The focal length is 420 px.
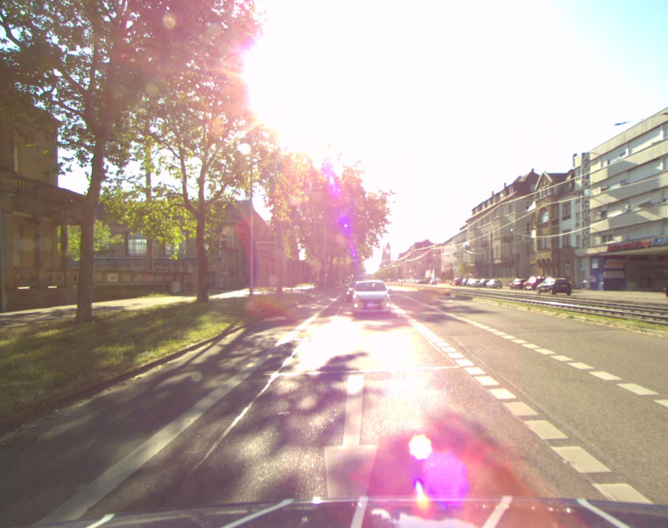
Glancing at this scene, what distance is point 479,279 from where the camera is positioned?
7778cm

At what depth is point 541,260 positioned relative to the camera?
5755 centimetres

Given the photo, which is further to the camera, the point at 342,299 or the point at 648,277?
the point at 648,277

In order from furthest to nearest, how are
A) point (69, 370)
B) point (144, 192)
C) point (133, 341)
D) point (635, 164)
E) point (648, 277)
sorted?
point (648, 277), point (635, 164), point (144, 192), point (133, 341), point (69, 370)

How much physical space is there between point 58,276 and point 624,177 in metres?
47.5

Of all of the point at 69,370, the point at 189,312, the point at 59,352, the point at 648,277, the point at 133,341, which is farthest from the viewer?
the point at 648,277

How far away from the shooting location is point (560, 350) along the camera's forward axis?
854 centimetres

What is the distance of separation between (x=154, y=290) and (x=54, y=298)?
986cm

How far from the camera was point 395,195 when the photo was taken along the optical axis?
5574 cm

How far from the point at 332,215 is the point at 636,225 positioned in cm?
3419

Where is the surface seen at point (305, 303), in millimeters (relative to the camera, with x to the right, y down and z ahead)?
(-1799, 2665, 28507)

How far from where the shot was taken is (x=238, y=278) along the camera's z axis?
50308 millimetres

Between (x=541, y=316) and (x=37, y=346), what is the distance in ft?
49.3

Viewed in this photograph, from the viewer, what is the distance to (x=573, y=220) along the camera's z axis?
167 ft

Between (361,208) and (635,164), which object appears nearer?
(635,164)

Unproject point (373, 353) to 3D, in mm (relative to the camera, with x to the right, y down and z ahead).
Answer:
(931, 2033, 9447)

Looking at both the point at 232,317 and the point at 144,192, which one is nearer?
the point at 232,317

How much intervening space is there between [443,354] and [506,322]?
595cm

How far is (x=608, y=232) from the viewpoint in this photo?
43.5 metres

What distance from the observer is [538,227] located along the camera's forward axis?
58782 mm

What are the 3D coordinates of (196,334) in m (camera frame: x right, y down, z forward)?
(-3.83, 2.01, 12.20)

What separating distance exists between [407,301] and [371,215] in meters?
31.1

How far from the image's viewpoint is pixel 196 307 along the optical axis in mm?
20485
